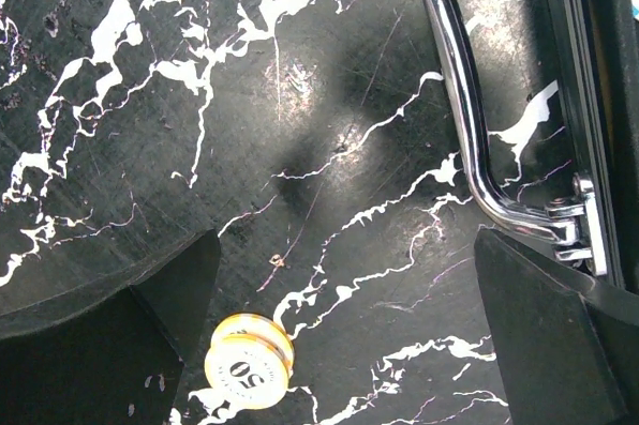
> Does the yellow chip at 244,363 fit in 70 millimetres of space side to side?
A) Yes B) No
A
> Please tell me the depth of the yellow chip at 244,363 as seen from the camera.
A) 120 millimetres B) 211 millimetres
B
